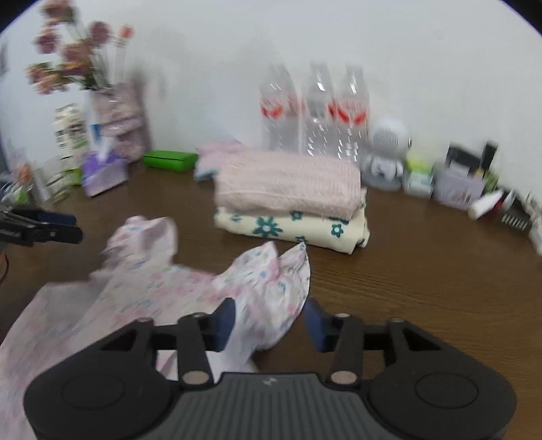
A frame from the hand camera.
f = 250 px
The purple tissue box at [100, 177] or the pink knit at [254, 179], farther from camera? The purple tissue box, I'd say.
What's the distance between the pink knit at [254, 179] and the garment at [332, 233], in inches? Around 4.2 in, point to point.
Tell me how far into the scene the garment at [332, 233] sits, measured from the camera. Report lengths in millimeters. Maybe 280 mm.
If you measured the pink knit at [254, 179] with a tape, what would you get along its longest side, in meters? Around 0.164 m, longest side.
